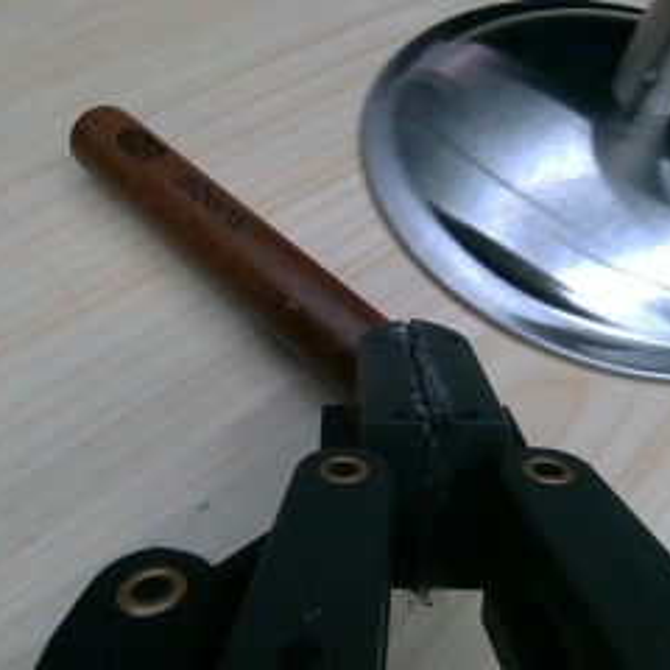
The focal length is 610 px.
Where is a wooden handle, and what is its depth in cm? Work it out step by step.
Pixel: (224, 233)
Opposite edges: (205, 267), (253, 212)
Apparent size = sqrt((253 - 205)**2 + (267 - 212)**2) = 73 px
Physical size ~ 1.6 cm
Distance = focal length * physical size / apparent size = 610 * 1.6 / 73 = 13.4 cm
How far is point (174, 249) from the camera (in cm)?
14.8
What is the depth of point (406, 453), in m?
0.077
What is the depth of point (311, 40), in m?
0.195
